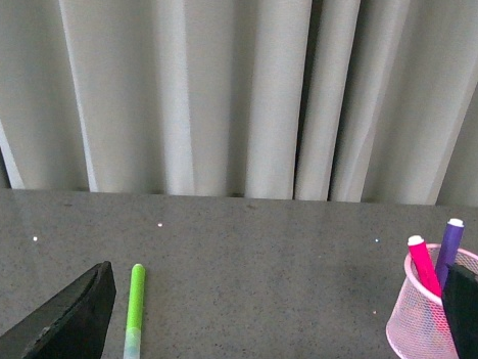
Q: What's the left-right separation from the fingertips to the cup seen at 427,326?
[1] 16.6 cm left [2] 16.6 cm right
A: 2
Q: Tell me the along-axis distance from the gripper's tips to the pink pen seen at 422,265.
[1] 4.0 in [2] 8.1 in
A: 2
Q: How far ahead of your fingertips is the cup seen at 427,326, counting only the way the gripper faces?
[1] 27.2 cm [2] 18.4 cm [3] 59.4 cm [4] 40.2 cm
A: 2
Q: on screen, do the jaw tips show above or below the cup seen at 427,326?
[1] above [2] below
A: 1
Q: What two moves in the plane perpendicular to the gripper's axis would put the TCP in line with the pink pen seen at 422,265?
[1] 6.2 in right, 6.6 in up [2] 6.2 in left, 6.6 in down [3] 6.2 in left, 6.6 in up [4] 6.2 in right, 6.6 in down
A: 4
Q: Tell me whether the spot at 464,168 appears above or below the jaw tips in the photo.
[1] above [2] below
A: 1
